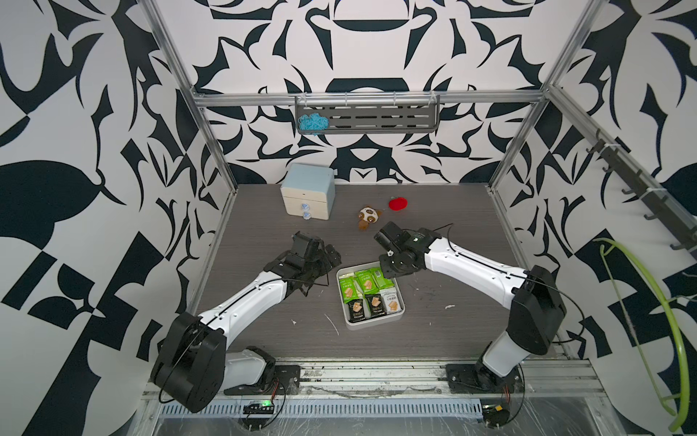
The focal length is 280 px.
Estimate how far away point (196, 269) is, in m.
1.018
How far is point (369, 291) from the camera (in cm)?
88.9
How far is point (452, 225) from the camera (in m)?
1.091
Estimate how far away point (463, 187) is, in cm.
124.0
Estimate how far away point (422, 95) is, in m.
0.947
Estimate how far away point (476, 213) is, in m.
1.140
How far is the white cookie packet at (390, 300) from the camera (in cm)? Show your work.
Physical span ~ 8.2 cm
Edge pixels: (387, 287), (393, 313)
Apparent span = sqrt((393 - 387)**2 + (313 - 287)**2) = 27 px
Distance from the camera = focal length * physical span / apparent span = 280 * 8.2 / 27 = 85.0 cm
